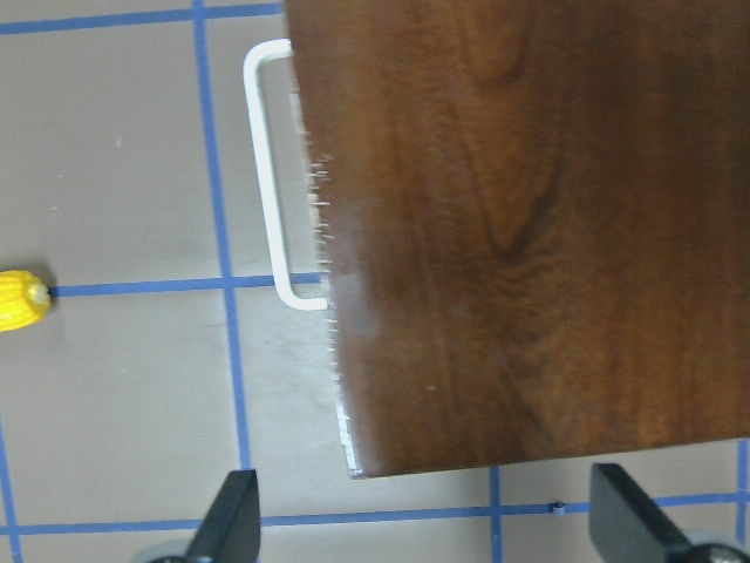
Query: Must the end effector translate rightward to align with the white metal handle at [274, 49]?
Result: No
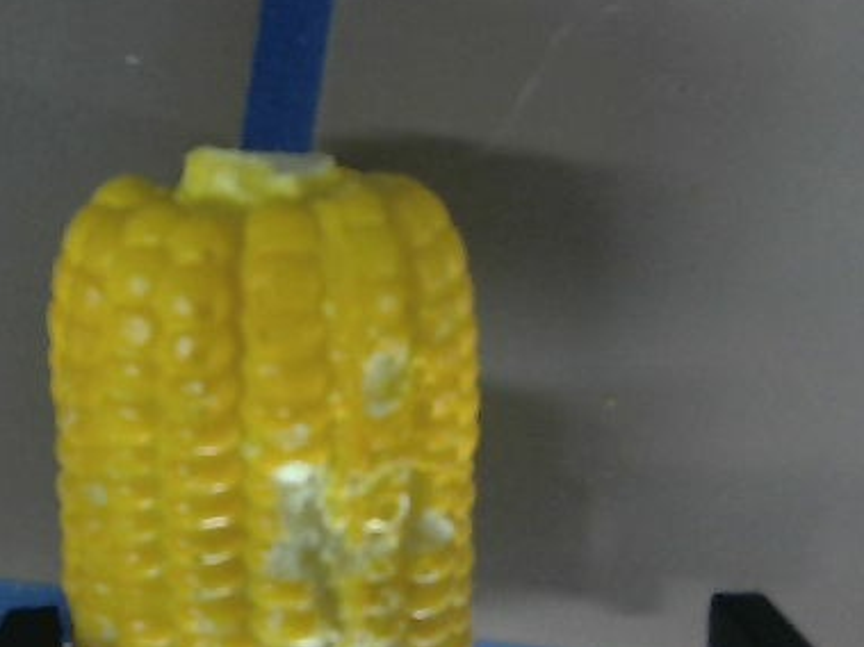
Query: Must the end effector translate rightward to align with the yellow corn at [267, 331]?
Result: No
